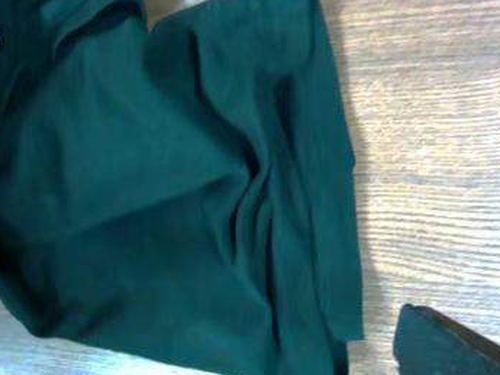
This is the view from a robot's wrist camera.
Aligning the TCP with the dark cloth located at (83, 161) requires a shift to the left.
Along where the gripper points, the separation between its tips and the dark cloth is 16.2 cm.
